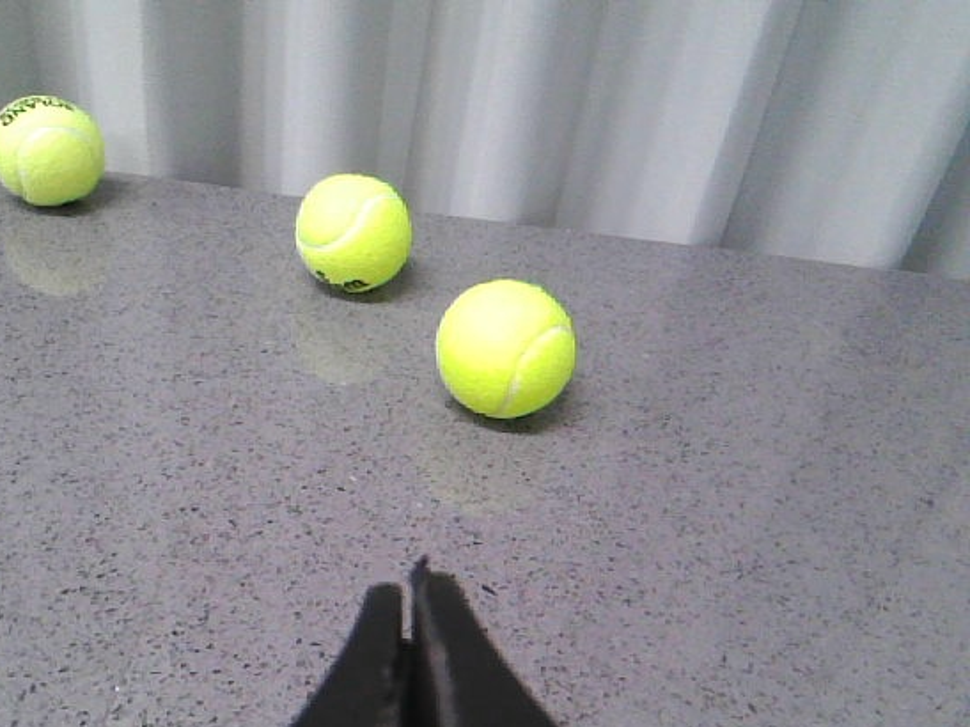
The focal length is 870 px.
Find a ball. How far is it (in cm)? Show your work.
Position in the image: (41, 140)
Endpoints: (45, 96), (45, 204)
Apparent span = 204 - 96 = 108 px
Real span ≈ 6.4 cm
Distance = focal length · real span / apparent span = 870 · 6.4 / 108 = 51.6 cm
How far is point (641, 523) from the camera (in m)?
0.375
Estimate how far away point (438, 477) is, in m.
0.384
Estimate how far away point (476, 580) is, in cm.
33.7
